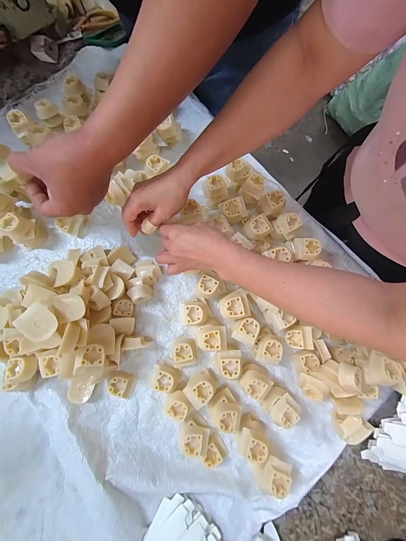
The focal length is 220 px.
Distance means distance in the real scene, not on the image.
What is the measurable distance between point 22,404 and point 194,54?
54.0 centimetres

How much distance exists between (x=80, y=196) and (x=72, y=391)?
12.16 inches

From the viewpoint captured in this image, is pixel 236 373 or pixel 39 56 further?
pixel 39 56

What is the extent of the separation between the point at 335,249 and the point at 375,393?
0.815 feet

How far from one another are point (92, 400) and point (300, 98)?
0.527 m

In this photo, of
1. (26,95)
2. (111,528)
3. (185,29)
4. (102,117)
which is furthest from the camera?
(26,95)

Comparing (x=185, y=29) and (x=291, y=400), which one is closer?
(x=185, y=29)

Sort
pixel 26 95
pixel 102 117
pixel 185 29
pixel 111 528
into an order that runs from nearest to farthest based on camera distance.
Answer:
pixel 185 29
pixel 102 117
pixel 111 528
pixel 26 95

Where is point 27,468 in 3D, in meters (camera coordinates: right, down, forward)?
(-0.285, 0.322, 0.357)

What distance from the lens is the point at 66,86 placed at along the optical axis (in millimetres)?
425

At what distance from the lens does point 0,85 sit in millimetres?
484

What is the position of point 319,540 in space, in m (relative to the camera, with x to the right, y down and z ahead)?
(0.180, 0.418, 0.339)

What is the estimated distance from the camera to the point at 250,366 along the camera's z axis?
1.187 feet

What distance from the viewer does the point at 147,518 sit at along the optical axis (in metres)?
0.337

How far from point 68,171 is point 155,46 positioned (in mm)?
149

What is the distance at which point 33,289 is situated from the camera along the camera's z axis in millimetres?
309

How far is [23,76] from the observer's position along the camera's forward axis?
1.589ft

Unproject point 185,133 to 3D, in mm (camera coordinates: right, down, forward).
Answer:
(-36, -287, 460)

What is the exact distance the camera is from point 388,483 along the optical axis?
355 mm

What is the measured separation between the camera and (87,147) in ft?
0.777

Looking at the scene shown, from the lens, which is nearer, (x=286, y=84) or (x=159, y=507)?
(x=286, y=84)

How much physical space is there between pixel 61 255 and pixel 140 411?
31.7 cm

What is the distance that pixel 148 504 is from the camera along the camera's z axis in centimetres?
34.0
